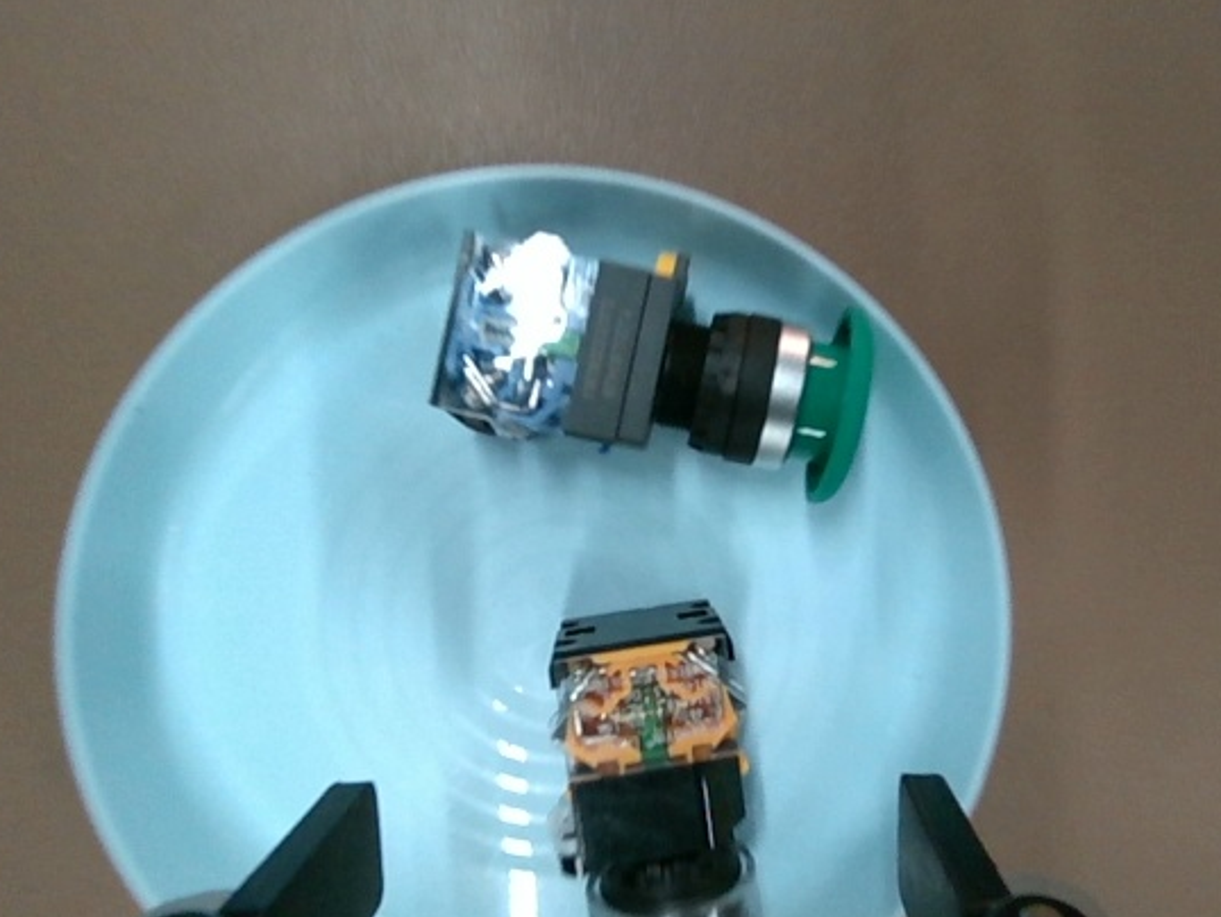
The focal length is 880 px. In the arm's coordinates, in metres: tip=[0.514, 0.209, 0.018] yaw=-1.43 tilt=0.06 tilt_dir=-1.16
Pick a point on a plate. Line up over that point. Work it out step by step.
Plate: at (321, 579)
Going straight down, the gripper lands at: (644, 788)
Offset right in the picture ≈ -0.067 m
Offset up in the picture ≈ 0.038 m
Picture right, in the arm's axes = (cos(yaw), sin(yaw)) = (cos(-1.43), sin(-1.43)) = (0.140, -0.990)
Picture up, in the arm's axes = (-sin(yaw), cos(yaw)) = (0.990, 0.140)
Move = offset right · picture right + offset up · picture up = -0.067 · (0.140, -0.990) + 0.038 · (0.990, 0.140) = (0.028, 0.072) m
Goal = tip + move = (0.514, 0.209) + (0.028, 0.072) = (0.542, 0.281) m
Length of the move = √(0.028² + 0.072²) = 0.077 m
Lined up before the move (within 0.02 m)? 0.077 ≥ 0.02, so no
